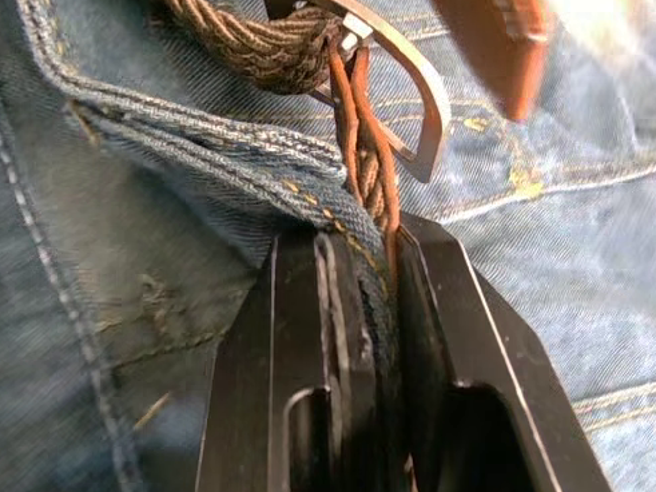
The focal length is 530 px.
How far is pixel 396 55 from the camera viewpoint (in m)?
0.10

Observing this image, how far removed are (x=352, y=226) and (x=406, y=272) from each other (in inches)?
0.42

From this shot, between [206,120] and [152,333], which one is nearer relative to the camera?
[206,120]

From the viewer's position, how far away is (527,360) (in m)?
0.06

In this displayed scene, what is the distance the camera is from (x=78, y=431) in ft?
0.29

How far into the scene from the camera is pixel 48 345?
0.09 metres

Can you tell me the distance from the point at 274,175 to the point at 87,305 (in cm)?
4.5

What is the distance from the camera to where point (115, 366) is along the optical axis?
3.68 inches

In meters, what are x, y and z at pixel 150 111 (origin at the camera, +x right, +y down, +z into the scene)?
(-0.027, -0.020, 0.078)

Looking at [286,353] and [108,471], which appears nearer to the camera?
[286,353]

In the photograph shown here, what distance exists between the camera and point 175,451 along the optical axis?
0.09m

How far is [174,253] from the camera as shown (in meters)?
0.10

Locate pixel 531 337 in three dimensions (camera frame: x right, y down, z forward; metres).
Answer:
(0.025, 0.011, 0.066)

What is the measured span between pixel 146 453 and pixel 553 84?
220mm

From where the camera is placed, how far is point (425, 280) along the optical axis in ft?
0.23

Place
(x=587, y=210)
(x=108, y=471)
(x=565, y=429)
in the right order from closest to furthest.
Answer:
(x=565, y=429) < (x=108, y=471) < (x=587, y=210)

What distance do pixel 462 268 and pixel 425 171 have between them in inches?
1.97
